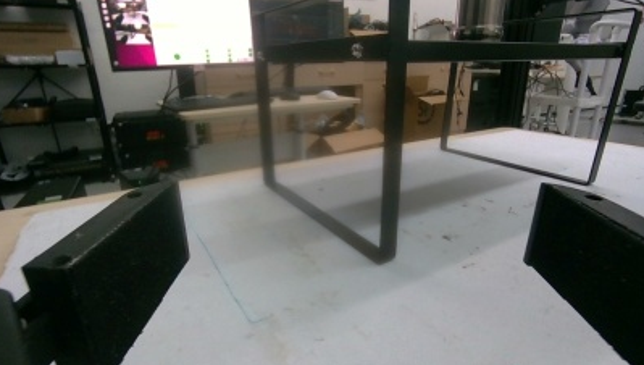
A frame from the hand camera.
Input: Compared with point (409, 18), is point (33, 228) closer to the camera?
[1] Yes [2] No
Output: 2
Input: farther from camera: point (539, 151) or point (491, 28)?
[1] point (539, 151) [2] point (491, 28)
Output: 1
Input: I'd like the distance from the camera to point (41, 231).
[1] 20.6cm [2] 30.6cm
Output: 2
